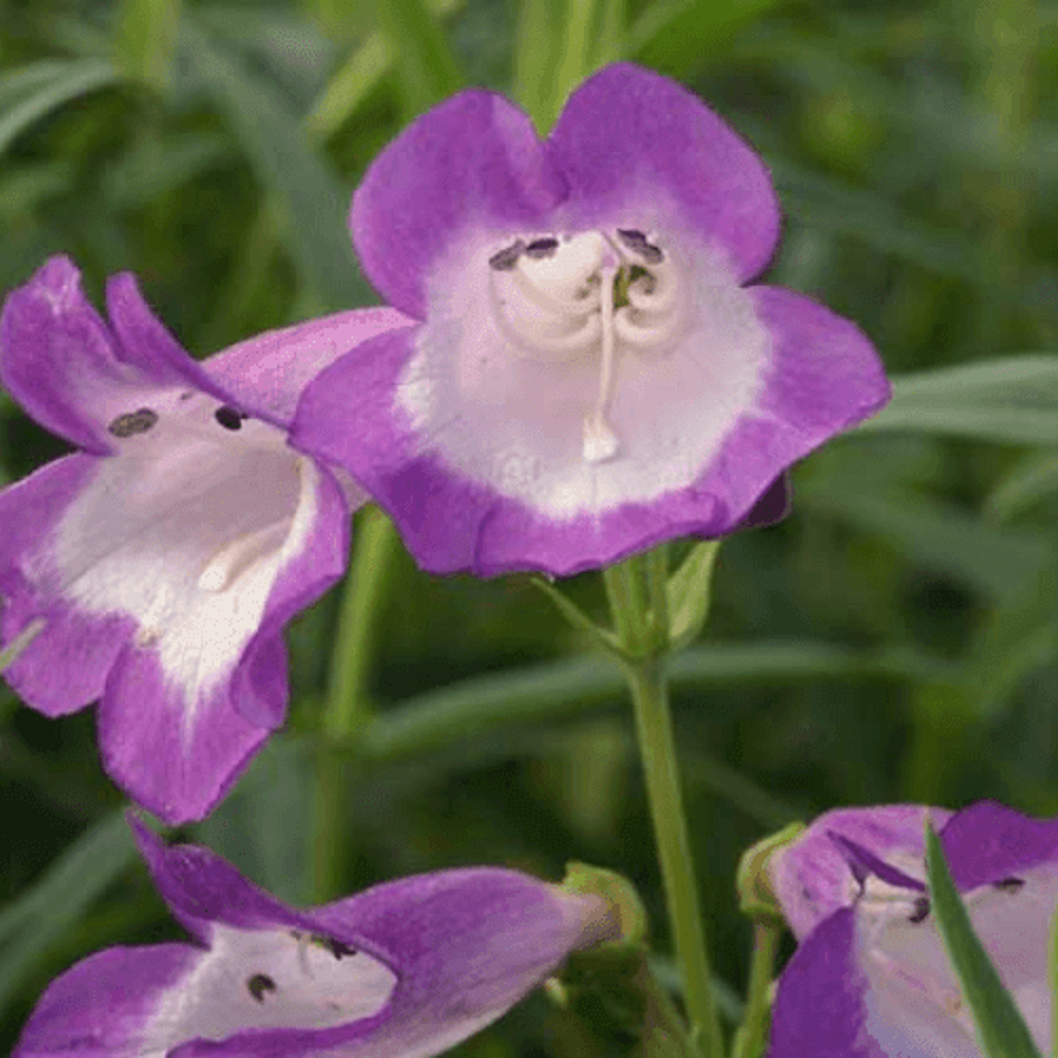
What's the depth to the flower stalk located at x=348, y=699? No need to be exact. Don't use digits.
Thirty-three centimetres

